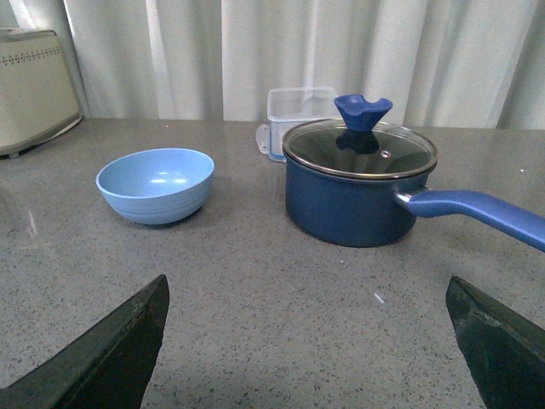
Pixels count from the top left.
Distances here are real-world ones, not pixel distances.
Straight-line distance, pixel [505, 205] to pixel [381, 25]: 0.52 m.
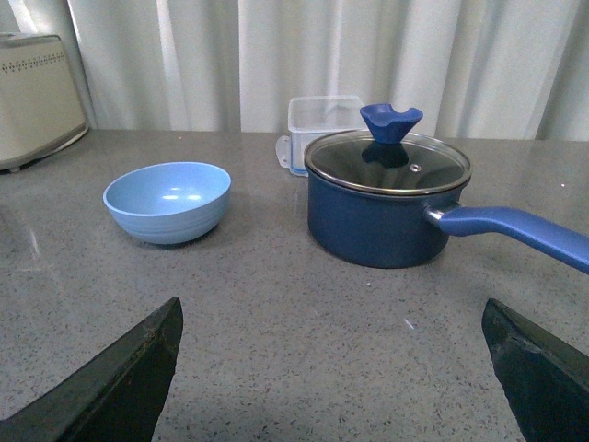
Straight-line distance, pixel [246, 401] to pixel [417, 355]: 0.13 m.
